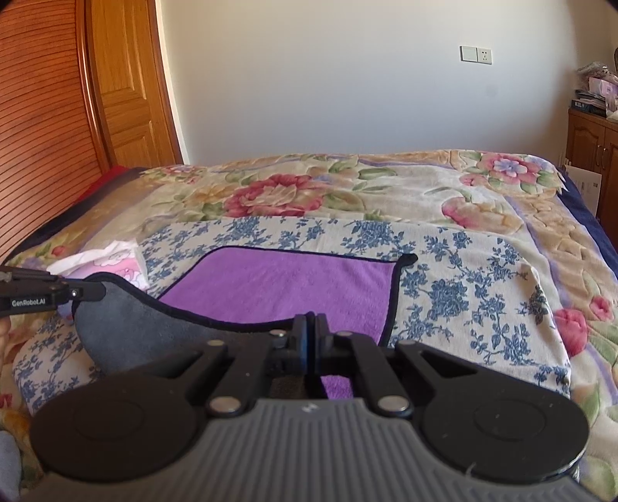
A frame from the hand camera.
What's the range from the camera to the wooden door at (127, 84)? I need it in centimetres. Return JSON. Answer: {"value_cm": 128.6}
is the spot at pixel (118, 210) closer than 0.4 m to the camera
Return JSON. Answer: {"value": false}
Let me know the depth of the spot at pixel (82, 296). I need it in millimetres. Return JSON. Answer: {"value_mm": 200}
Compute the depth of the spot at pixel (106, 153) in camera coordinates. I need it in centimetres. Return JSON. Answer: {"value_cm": 83.9}
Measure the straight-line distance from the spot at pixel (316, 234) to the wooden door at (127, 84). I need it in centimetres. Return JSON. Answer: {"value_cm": 175.8}
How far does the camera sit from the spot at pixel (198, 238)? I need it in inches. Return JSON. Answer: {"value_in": 19.6}
